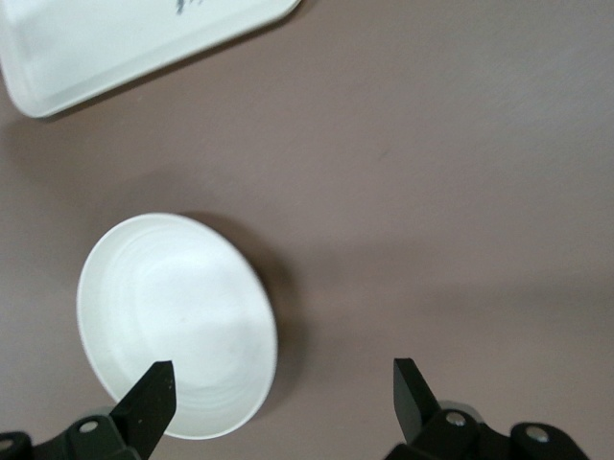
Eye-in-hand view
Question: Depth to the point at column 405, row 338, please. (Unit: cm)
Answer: roughly 27.0 cm

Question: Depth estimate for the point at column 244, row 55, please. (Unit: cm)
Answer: roughly 27.5 cm

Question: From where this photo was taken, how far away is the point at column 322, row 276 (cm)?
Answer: roughly 28.3 cm

